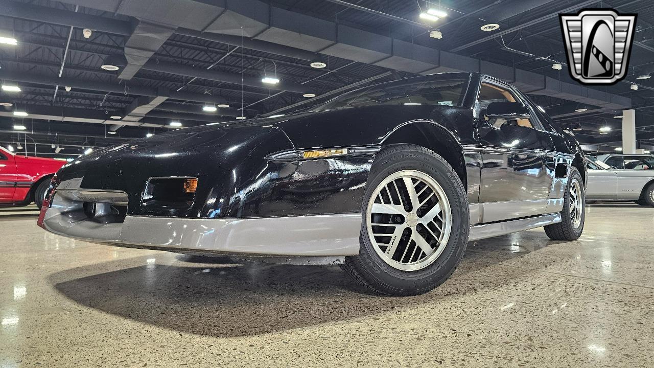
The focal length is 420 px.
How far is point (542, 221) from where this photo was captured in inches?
118

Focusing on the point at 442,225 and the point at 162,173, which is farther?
the point at 442,225

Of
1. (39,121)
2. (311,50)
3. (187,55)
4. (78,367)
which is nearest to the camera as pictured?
(78,367)

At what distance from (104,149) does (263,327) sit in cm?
133

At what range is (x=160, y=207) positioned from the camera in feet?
5.18

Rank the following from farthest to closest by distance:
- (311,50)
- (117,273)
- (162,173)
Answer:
(311,50)
(117,273)
(162,173)

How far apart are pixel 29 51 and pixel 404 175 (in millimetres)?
15805

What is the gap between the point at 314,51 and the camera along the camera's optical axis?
10031 millimetres

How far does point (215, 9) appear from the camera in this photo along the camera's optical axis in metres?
7.56

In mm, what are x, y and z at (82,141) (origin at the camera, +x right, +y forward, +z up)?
(-17631, 29984, 3070)

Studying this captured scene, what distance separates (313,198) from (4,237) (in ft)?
13.2

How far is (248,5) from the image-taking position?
8.09 metres

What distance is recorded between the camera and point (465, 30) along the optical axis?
11438 millimetres

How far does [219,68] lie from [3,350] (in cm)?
1487

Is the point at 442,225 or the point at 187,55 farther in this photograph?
the point at 187,55

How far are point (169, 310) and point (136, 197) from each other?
18.3 inches

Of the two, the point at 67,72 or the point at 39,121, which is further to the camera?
the point at 39,121

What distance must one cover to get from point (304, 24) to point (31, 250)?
284 inches

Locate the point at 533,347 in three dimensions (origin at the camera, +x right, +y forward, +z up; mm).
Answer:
(620, 1254, -493)

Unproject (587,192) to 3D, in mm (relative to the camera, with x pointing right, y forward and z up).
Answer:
(5703, 9109, -184)

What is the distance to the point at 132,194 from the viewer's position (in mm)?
1684

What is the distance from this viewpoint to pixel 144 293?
191 centimetres

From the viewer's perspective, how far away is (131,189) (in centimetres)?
170
